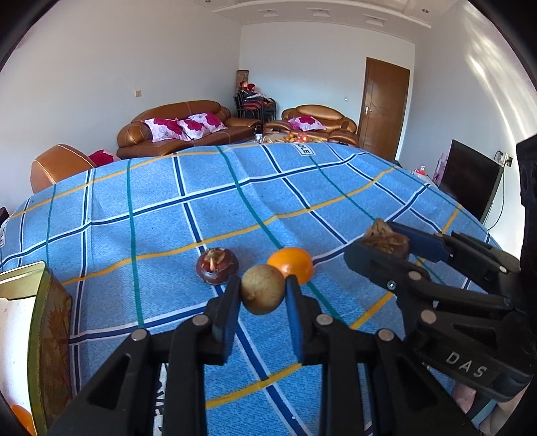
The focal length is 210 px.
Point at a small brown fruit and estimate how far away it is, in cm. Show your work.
Position in the image: (263, 282)
Edges: (240, 289), (284, 289)
Size in pixels = 284 - 240 = 44 px
Real size ~ 2.4 cm
Distance from the camera = focal length * real size / size in pixels = 210 * 2.4 / 44 = 11.5 cm
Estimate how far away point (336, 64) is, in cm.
273.7
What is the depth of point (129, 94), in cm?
173.3
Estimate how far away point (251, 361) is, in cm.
12.5
